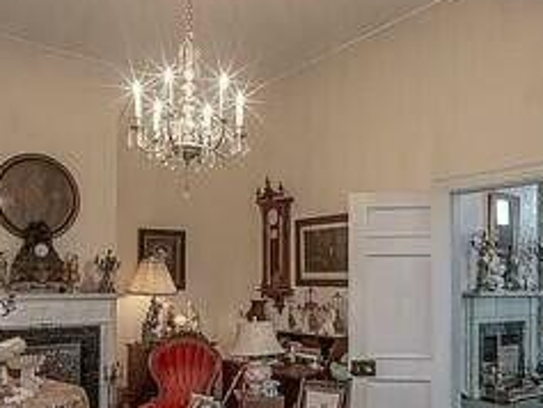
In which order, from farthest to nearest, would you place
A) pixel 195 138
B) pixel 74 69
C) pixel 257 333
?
pixel 74 69
pixel 257 333
pixel 195 138

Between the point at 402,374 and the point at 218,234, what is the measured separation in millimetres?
2887

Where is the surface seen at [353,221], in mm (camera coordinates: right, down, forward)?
(648, 184, 4588)

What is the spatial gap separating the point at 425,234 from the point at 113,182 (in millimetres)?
3038

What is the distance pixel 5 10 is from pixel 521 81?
12.9 ft

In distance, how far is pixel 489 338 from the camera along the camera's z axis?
781cm

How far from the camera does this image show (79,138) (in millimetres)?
5382

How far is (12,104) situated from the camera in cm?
499

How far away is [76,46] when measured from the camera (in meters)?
5.26

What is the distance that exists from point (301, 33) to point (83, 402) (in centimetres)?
376

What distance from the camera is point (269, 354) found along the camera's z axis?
4299 millimetres

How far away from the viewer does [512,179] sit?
4.14 metres

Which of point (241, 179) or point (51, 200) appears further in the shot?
point (241, 179)

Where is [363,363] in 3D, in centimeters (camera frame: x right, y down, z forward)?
(72, 130, 432)

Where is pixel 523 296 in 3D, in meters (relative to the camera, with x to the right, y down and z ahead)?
(3.63, 1.43, 8.21)

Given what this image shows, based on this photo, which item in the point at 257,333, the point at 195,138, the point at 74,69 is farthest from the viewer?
the point at 74,69

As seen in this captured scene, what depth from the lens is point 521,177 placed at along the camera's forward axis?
408 centimetres

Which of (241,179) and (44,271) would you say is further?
(241,179)

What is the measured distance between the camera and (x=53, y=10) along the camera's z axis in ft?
15.0

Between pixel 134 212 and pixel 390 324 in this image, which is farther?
pixel 134 212

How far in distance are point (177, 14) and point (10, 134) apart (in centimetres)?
182

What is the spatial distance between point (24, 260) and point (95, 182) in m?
1.08

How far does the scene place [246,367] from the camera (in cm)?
419
